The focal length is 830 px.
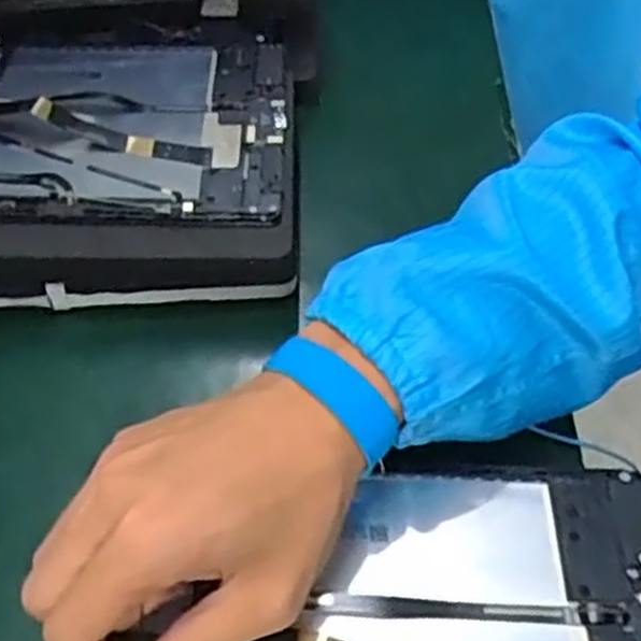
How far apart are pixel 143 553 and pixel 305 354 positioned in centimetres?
10.0

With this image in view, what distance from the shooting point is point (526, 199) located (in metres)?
0.390

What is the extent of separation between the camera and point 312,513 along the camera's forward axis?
31.3 cm

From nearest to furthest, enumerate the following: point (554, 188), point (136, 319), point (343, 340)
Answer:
point (343, 340) < point (554, 188) < point (136, 319)

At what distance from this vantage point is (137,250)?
0.420 metres

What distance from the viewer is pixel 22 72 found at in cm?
50.5

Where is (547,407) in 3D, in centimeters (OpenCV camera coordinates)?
(10.1, 3.8, 38.1)

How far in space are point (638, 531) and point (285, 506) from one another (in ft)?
0.512

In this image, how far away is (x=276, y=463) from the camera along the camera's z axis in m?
0.313

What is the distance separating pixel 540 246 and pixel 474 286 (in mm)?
48

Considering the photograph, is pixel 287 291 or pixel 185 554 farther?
pixel 287 291

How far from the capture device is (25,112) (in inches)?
17.97

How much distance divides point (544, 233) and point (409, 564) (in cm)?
18.7

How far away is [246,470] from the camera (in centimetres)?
30.9

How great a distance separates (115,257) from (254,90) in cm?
14.1

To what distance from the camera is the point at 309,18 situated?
55.9 cm

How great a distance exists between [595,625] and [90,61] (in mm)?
411

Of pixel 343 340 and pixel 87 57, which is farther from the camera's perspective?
pixel 87 57

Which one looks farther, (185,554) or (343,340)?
(343,340)

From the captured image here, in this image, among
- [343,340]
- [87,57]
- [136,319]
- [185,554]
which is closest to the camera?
[185,554]

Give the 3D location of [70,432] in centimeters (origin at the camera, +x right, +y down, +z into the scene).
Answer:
(-12.5, 5.6, 41.8)

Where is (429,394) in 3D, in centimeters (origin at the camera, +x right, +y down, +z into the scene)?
(4.3, 2.8, 33.5)

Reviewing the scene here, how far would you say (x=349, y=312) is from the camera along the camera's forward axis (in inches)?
13.79
